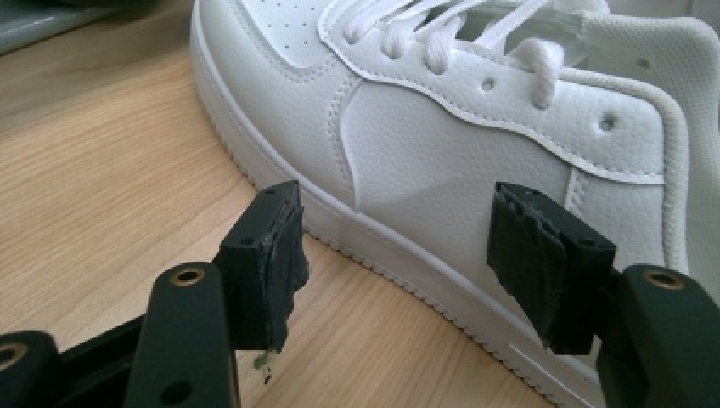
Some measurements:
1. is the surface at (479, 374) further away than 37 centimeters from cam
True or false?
false
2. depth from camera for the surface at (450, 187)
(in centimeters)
11 centimeters
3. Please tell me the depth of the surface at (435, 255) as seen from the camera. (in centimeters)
13 centimeters
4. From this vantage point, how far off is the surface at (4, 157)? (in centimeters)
14 centimeters
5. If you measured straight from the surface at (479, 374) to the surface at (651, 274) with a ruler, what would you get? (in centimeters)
10 centimeters
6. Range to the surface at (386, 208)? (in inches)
5 inches
